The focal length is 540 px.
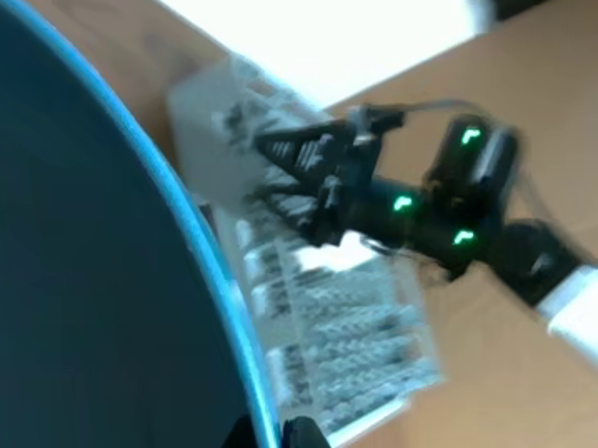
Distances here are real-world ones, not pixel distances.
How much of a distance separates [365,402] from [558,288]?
0.421 meters

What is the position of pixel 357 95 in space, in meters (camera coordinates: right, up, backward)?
(0.122, 0.272, -1.180)

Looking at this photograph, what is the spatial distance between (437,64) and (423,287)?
17.38 inches

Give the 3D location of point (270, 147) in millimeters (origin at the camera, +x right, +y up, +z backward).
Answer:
(-25, 65, -465)

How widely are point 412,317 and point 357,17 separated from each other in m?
0.526

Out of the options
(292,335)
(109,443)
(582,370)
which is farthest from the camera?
(582,370)

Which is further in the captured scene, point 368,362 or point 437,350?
point 437,350

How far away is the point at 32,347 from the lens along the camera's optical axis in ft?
0.406

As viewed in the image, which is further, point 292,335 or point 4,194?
point 292,335

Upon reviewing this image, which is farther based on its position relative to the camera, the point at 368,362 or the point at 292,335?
the point at 368,362

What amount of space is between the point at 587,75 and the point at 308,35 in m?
0.484

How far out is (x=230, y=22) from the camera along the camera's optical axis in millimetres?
848

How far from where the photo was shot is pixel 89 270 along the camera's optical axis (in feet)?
0.377

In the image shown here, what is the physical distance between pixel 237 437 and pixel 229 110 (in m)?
0.585

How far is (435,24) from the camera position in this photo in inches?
40.16

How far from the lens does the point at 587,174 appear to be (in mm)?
943

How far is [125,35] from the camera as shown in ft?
2.101

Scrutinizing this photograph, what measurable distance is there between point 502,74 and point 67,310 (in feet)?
3.462

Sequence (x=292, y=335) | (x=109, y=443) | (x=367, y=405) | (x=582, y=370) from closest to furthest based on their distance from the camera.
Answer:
(x=109, y=443), (x=292, y=335), (x=367, y=405), (x=582, y=370)

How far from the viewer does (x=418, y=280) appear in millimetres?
1049

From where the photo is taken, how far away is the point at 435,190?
47.7 cm

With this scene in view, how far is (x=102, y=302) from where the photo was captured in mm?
115

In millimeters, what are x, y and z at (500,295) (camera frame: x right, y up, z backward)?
(360, -130, -984)
